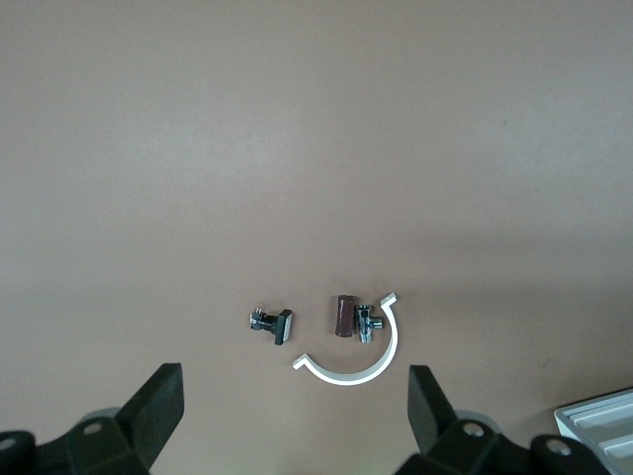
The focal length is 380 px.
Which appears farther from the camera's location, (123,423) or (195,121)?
(195,121)

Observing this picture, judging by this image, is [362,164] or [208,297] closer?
[362,164]

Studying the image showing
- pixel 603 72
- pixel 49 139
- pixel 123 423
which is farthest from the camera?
pixel 49 139

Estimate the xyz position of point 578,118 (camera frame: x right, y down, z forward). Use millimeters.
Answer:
(376, -180, 553)

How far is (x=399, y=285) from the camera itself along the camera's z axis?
60.5 centimetres

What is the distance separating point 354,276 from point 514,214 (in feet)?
0.86

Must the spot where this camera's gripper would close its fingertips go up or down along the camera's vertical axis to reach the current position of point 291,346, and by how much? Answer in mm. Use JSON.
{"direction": "down", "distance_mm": 111}

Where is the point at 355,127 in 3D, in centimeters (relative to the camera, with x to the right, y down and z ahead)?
(5.4, -17.2, 57.5)

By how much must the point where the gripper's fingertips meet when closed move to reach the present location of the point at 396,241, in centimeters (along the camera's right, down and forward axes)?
(12.9, -6.2, 43.2)

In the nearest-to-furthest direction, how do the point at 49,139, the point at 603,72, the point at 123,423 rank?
the point at 123,423, the point at 603,72, the point at 49,139

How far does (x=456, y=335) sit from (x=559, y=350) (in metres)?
0.16

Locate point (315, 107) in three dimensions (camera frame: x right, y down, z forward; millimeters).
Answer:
(-7, -201, 574)

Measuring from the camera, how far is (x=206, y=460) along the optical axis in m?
0.67

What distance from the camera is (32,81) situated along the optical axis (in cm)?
59.5

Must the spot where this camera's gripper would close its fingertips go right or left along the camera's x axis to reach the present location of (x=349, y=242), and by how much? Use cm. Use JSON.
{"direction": "right", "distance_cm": 5.7}

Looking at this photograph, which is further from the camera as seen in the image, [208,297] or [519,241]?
[208,297]

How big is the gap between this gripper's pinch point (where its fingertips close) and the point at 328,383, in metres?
0.51

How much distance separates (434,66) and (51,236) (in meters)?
0.66

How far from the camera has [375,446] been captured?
648 millimetres

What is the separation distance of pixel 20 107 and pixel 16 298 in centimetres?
31.6

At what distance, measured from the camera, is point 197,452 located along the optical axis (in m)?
0.67

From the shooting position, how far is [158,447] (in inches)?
5.05

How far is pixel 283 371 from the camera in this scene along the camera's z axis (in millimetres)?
639

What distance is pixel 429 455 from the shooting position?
0.305ft

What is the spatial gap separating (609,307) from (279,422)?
0.56 metres

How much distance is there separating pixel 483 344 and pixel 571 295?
154mm

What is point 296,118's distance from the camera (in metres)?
0.58
